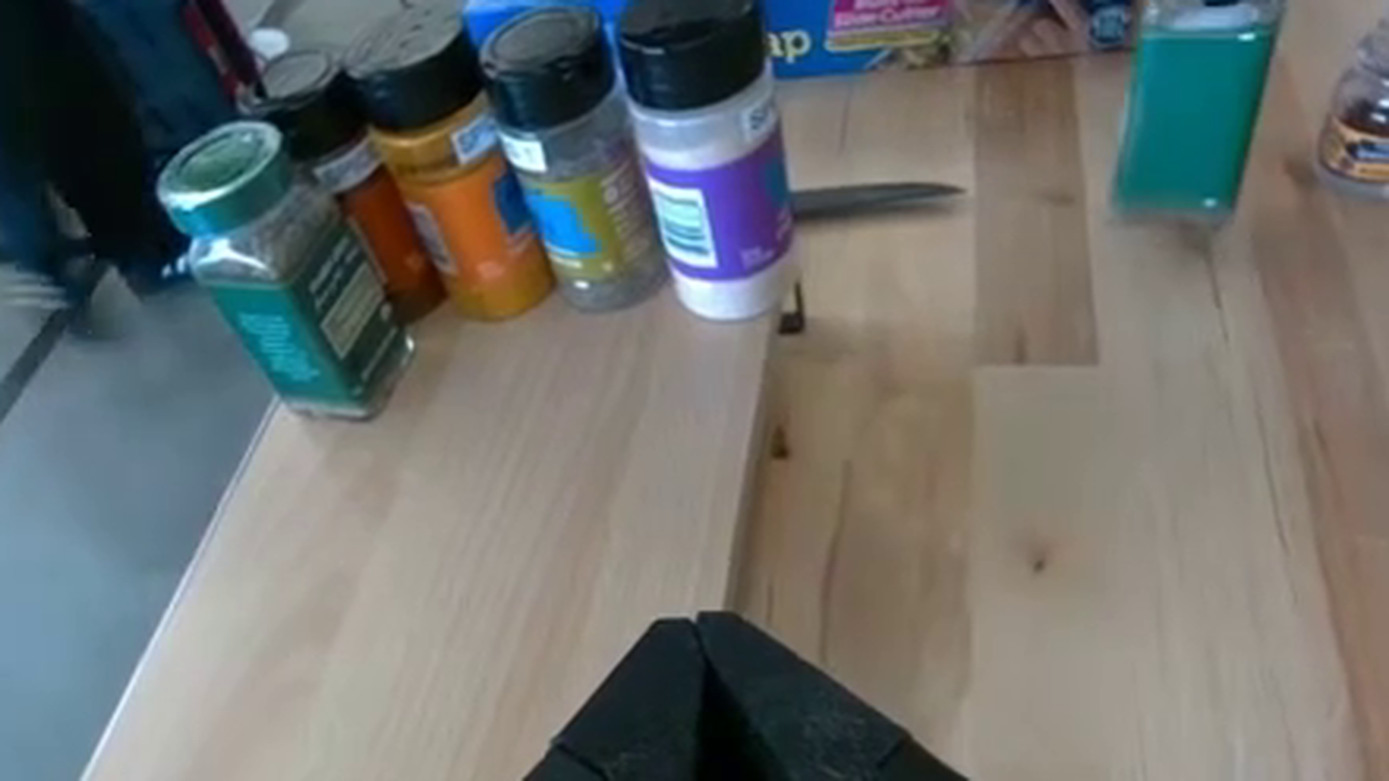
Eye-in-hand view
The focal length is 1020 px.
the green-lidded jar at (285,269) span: 4.3 inches
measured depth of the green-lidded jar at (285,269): 13.4 inches
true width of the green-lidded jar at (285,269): 2.1 inches
